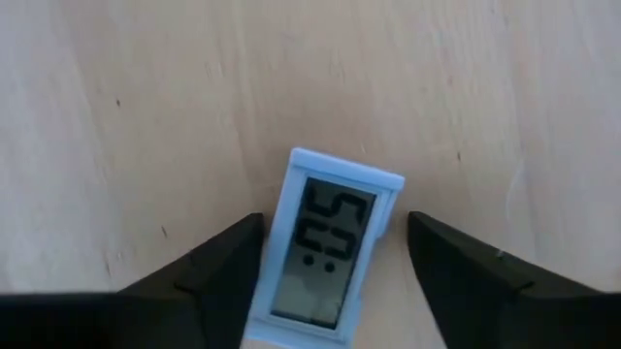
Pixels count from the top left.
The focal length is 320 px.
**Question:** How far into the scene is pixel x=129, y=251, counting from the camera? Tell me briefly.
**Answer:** Around 4.3 inches.

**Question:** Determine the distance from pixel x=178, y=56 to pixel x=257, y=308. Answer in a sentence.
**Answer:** That's roughly 3.3 inches.

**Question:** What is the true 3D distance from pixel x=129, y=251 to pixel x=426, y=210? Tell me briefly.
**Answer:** Straight line: 4.1 inches.

